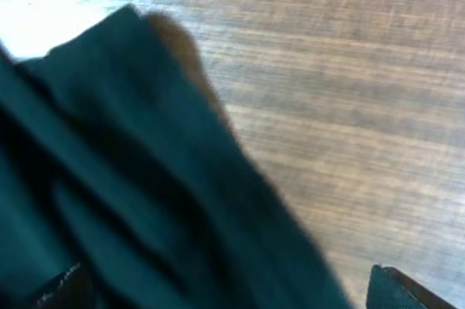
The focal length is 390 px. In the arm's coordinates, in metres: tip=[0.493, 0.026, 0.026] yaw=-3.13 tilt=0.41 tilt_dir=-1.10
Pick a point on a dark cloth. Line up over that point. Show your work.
Dark cloth: pixel (57, 161)
Spot straight below the gripper: (256, 247)
Gap right in the image ≈ -0.066 m
Gap up in the image ≈ 0.026 m
Image right, in the arm's axes = (cos(yaw), sin(yaw)) = (cos(-3.13), sin(-3.13)) = (-1.000, -0.012)
Image up, in the arm's axes = (-sin(yaw), cos(yaw)) = (0.012, -1.000)
Move = gap right × image right + gap up × image up = -0.066 × (-1.000, -0.012) + 0.026 × (0.012, -1.000) = (0.066, -0.025) m
Goal = tip + move = (0.493, 0.026) + (0.066, -0.025) = (0.559, 0.001) m
Length of the move = √(0.066² + (-0.025)²) = 0.071 m
Lined up before the move (within 0.02 m)? 0.071 ≥ 0.02, so no
